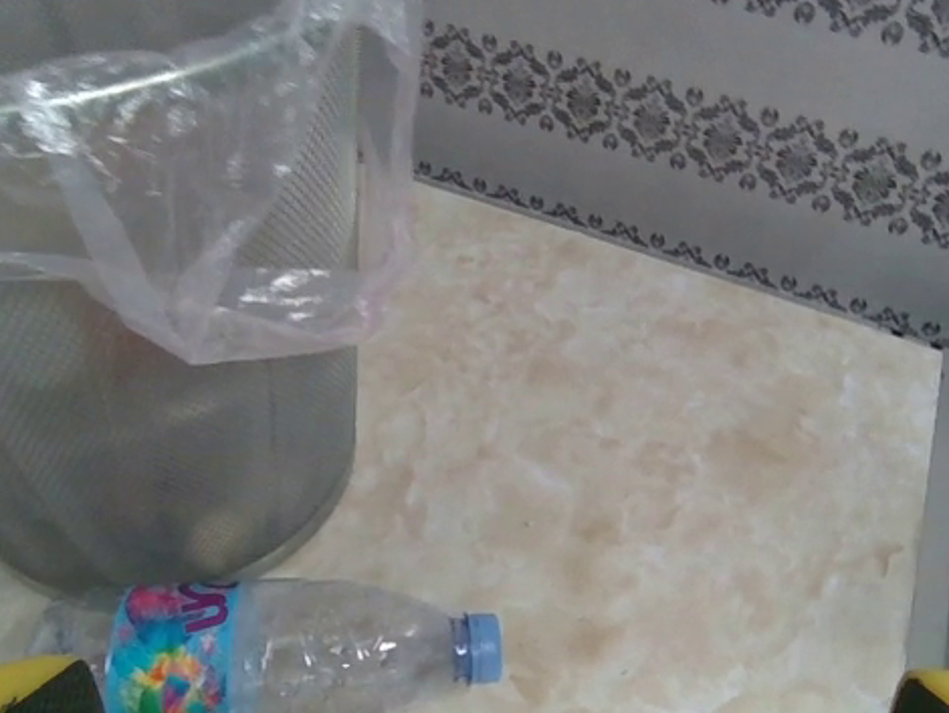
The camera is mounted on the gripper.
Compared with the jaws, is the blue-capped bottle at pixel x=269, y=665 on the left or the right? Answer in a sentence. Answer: To line up with the blue-capped bottle at pixel x=269, y=665, the gripper must shift left.
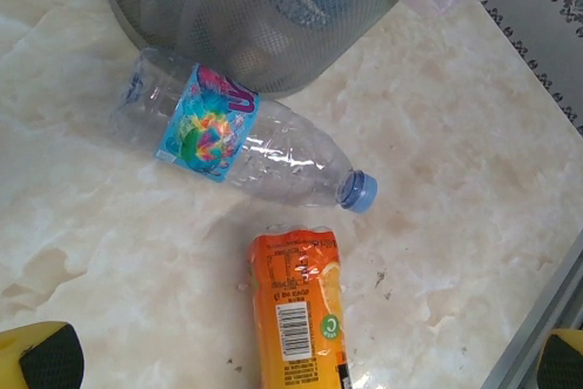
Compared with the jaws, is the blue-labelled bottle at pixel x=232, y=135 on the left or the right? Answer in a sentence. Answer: To line up with the blue-labelled bottle at pixel x=232, y=135, the gripper must shift left.
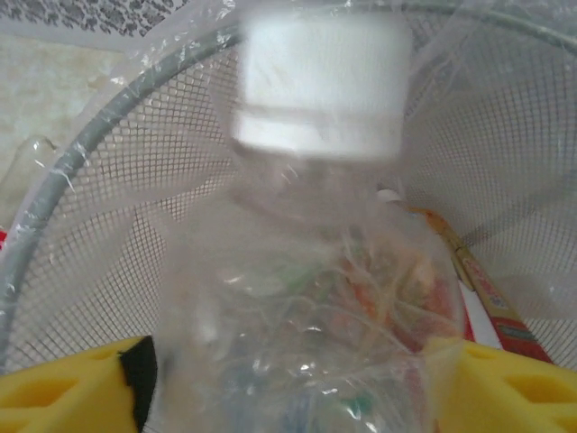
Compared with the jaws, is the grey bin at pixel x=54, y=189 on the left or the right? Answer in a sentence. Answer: To line up with the grey bin at pixel x=54, y=189, the gripper must shift left.
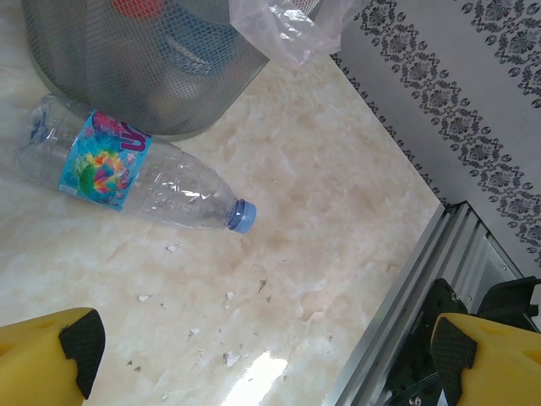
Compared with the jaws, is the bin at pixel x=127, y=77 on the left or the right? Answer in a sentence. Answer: To line up with the bin at pixel x=127, y=77, the gripper must shift left.
